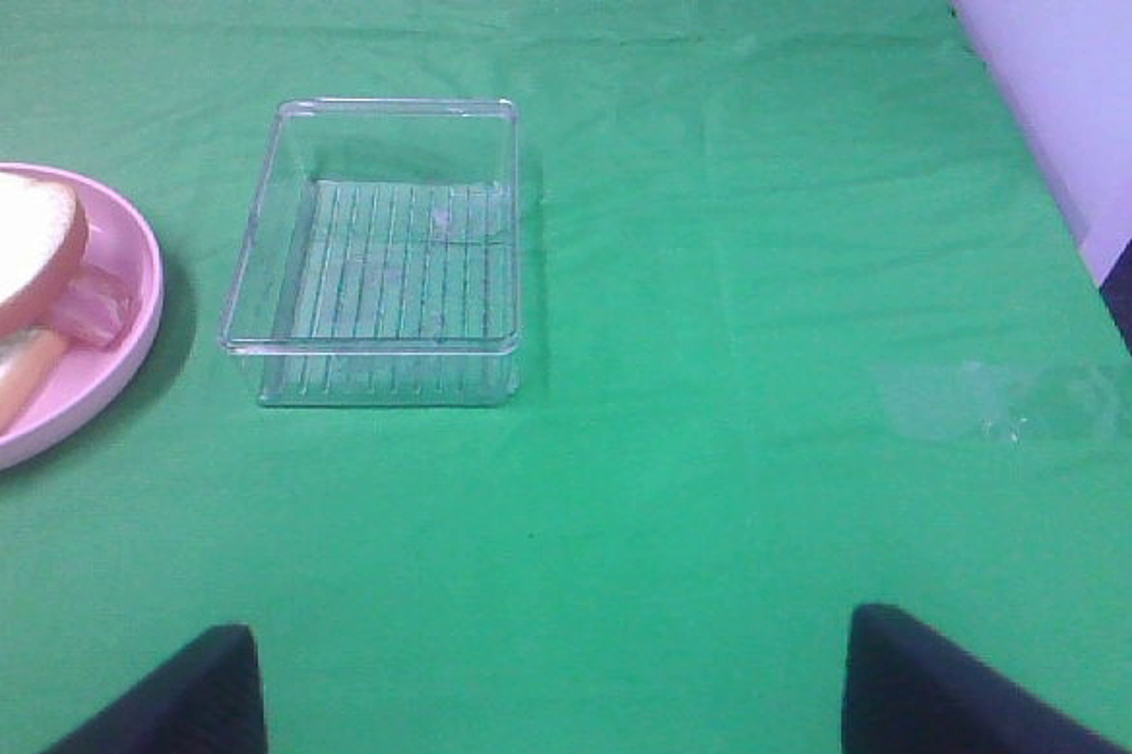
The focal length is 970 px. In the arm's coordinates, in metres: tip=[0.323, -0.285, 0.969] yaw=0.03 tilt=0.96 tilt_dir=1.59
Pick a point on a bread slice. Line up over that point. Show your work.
Bread slice: at (6, 233)
Where the gripper would land: below the picture
Offset right in the picture ≈ -0.233 m
Offset up in the picture ≈ 0.288 m
Picture right, in the arm's axes = (cos(yaw), sin(yaw)) = (cos(0.03), sin(0.03)) = (1.000, 0.030)
Picture up, in the arm's axes = (-sin(yaw), cos(yaw)) = (-0.030, 1.000)
Move = offset right × picture right + offset up × picture up = -0.233 × (1.000, 0.030) + 0.288 × (-0.030, 1.000) = (-0.242, 0.281) m
Target = tip + move = (0.323, -0.285) + (-0.242, 0.281) = (0.081, -0.004) m
Length of the move = √((-0.242)² + 0.281²) = 0.371 m
Lined up before the move (within 0.02 m)? 0.371 ≥ 0.02, so no
